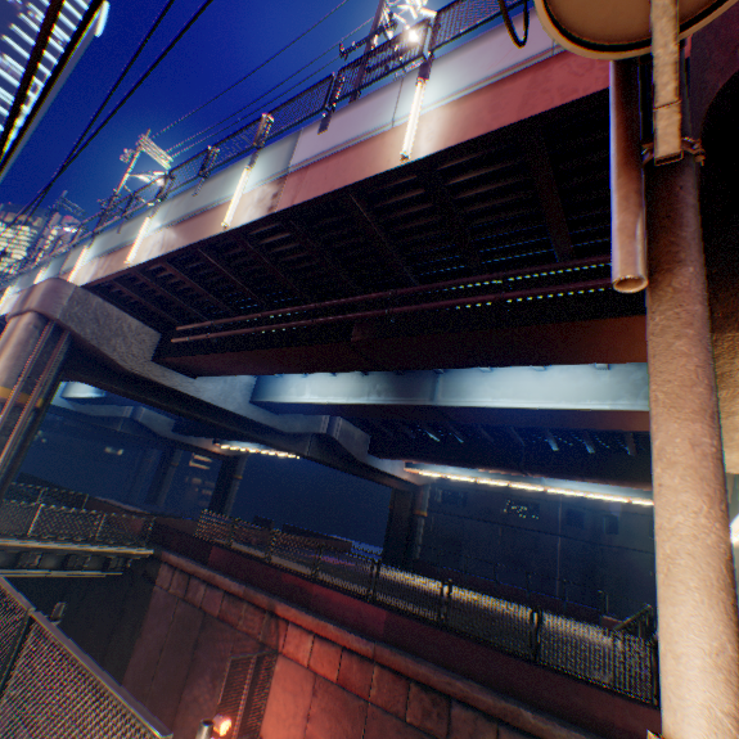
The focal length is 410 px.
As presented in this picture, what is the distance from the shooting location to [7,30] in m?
44.0

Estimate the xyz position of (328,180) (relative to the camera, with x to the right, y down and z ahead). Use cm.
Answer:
(-84, -385, 823)

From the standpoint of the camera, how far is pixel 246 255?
37.4ft

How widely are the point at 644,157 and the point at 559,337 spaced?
7.16 meters

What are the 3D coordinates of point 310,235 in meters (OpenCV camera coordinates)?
(-1.42, -3.22, 9.75)

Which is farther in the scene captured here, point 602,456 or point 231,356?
point 602,456

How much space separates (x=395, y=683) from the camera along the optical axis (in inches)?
466

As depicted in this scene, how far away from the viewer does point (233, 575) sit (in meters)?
16.9

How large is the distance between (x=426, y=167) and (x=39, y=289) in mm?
15473

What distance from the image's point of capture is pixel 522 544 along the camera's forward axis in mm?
41401

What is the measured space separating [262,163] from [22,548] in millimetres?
17075

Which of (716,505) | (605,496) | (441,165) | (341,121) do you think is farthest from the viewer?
(605,496)

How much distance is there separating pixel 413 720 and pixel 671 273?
13.6 metres

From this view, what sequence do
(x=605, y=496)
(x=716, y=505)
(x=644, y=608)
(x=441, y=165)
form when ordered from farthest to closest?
(x=605, y=496)
(x=644, y=608)
(x=441, y=165)
(x=716, y=505)

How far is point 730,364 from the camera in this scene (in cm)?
667

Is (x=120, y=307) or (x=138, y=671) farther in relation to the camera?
(x=138, y=671)

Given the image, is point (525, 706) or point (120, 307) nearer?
point (525, 706)

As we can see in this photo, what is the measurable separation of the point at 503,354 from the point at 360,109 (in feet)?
20.6

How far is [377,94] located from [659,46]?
27.8 ft

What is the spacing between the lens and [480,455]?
25030 millimetres

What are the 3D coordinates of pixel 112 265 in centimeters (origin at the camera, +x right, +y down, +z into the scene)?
(-890, -362, 1391)

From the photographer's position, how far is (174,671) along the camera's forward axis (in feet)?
53.8

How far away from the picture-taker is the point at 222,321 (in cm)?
1442
